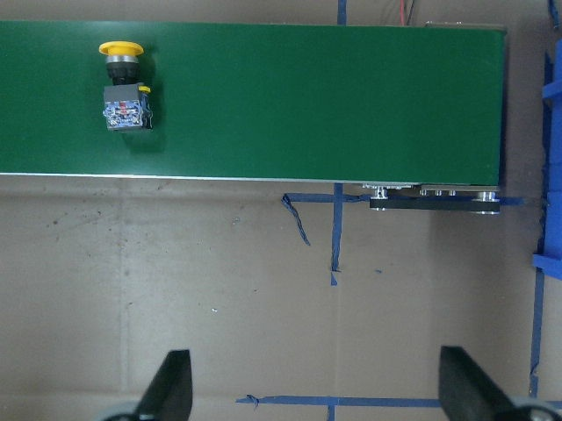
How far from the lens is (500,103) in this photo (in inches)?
15.68

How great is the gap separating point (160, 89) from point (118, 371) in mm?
329

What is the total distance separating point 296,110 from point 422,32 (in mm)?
142

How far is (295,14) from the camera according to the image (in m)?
0.47

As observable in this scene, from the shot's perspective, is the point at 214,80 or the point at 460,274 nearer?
the point at 214,80

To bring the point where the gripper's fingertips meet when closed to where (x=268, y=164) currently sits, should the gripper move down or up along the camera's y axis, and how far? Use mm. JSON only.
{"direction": "up", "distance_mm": 103}

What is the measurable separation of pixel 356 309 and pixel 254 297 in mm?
120

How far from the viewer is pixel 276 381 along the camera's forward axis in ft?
1.58

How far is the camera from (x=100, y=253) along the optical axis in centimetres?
47.8

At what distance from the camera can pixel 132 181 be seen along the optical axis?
474 mm

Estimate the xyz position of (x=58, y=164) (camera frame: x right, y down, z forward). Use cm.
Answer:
(-22.2, -4.6, 40.4)

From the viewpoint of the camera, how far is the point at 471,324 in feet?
1.57

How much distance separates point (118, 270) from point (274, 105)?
26.5cm

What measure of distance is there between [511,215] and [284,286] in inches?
10.82

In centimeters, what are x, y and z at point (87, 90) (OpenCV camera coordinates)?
(-19.3, -11.9, 40.3)

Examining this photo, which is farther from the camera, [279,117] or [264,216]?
[264,216]

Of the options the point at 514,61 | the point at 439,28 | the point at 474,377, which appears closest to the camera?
the point at 474,377

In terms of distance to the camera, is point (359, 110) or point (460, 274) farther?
point (460, 274)

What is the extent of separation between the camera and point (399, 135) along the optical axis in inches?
15.71

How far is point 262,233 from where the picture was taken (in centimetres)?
47.5

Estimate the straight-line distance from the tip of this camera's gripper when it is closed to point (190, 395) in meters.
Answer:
0.05

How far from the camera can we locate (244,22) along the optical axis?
466mm

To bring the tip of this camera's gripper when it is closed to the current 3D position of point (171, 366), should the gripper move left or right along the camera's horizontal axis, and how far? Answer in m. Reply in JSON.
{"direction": "left", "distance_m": 0.048}

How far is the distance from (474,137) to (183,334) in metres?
0.38

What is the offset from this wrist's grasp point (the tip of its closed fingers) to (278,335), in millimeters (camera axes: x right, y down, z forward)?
(-16, 89, 320)

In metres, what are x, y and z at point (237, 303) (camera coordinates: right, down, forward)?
(-0.053, 0.110, 0.479)

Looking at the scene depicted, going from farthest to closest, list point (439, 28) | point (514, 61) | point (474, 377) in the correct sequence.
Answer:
point (514, 61) > point (439, 28) > point (474, 377)
